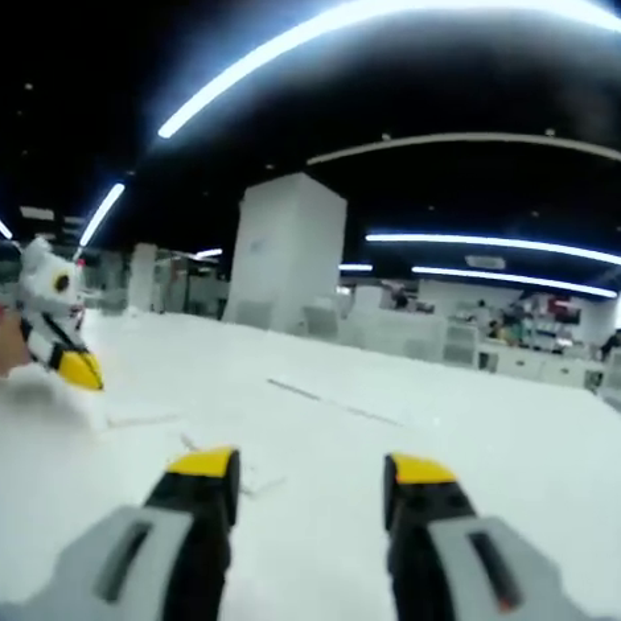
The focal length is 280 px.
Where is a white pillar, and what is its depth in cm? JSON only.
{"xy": [290, 241], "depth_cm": 304.0}
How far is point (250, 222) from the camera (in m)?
3.43
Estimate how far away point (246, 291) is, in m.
3.34
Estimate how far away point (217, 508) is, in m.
0.07
